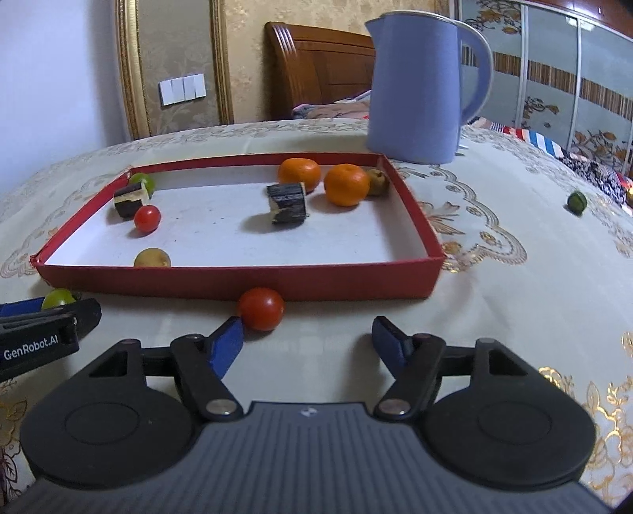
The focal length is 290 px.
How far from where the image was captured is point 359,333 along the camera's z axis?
16.5cm

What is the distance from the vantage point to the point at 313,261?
0.719 feet

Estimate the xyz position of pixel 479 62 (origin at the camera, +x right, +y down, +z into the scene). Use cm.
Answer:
(27.8, -30.4, 34.5)

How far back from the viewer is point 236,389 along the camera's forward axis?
13.7 centimetres

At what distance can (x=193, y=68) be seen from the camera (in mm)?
861

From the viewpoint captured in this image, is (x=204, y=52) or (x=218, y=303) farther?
(x=204, y=52)

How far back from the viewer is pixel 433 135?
381 mm

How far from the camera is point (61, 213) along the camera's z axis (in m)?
0.321

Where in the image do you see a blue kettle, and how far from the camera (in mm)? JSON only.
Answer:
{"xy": [415, 87], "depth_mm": 351}

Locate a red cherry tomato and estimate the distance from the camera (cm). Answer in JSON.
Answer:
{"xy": [262, 308], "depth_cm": 15.8}

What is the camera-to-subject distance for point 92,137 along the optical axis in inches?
30.44

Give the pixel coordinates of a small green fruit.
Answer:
(577,203)

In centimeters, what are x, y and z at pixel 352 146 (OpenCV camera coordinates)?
(7.3, -16.8, 45.6)

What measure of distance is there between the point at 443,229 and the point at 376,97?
0.865 feet

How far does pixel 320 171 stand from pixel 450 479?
0.963 feet

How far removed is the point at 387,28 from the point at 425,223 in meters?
0.327

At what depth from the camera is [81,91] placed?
0.666 m

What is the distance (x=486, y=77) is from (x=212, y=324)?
510 mm

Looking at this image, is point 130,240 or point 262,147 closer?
point 130,240

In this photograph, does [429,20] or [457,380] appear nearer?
[457,380]
